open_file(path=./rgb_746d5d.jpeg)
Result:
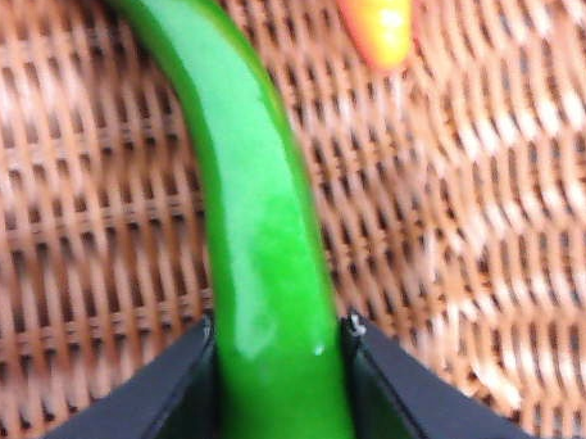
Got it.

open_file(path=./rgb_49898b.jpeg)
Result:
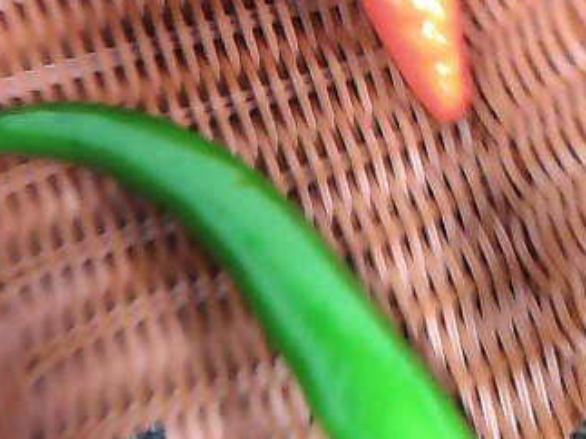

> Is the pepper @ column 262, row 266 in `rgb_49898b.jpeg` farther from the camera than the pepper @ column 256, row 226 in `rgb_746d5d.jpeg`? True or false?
True.
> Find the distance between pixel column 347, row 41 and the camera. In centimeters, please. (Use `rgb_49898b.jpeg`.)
About 23.1 cm.
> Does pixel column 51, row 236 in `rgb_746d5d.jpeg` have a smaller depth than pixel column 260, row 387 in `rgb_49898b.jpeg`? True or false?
True.
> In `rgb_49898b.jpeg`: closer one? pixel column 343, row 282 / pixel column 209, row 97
Pixel column 343, row 282.
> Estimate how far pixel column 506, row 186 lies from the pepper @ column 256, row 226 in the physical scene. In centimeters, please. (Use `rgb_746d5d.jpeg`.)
About 6.8 cm.
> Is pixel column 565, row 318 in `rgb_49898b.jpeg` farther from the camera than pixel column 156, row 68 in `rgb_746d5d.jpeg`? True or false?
True.
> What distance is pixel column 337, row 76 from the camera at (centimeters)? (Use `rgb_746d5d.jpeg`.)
About 15.7 cm.
